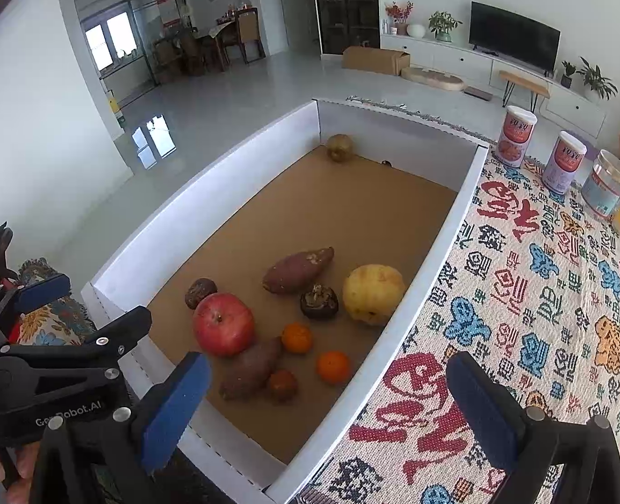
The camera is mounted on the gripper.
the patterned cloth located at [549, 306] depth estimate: 26.0 cm.
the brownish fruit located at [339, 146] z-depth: 44.0 cm.
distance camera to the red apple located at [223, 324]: 25.0 cm.
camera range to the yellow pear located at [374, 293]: 24.1 cm.
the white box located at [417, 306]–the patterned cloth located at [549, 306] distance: 24.3 cm.
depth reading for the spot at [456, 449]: 19.2 cm.
